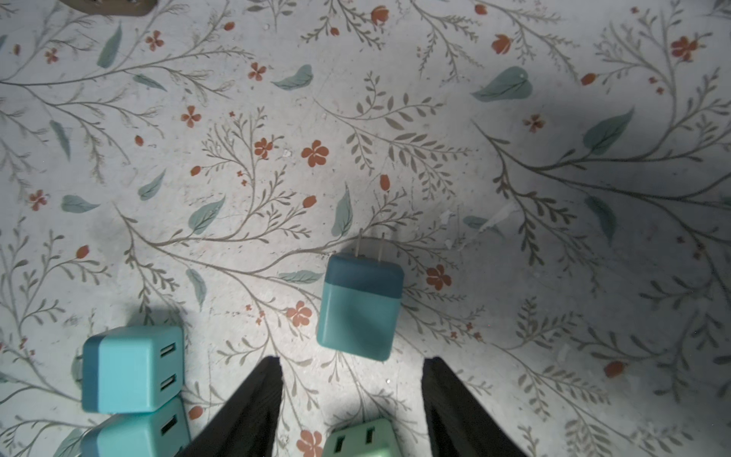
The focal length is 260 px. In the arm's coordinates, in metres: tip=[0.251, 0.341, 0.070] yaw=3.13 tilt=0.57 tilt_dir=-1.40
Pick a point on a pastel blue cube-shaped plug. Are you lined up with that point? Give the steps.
Pastel blue cube-shaped plug: pixel (133, 357)
Going straight down, the gripper lands at: (366, 337)
Offset right in the image ≈ -0.135 m
Offset up in the image ≈ -0.017 m
Image right, in the arm's axes = (cos(yaw), sin(yaw)) = (cos(3.13), sin(3.13)) = (-1.000, 0.012)
Image up, in the arm's axes = (-sin(yaw), cos(yaw)) = (-0.012, -1.000)
Move = offset right · image right + offset up · image up = -0.135 · (-1.000, 0.012) + (-0.017) · (-0.012, -1.000) = (0.135, 0.015) m
Goal = tip + move = (0.251, 0.341) + (0.135, 0.015) = (0.386, 0.356) m
Distance to move = √(0.135² + 0.015²) = 0.136 m
Lined up (within 0.02 m)? 0.136 ≥ 0.02, so no
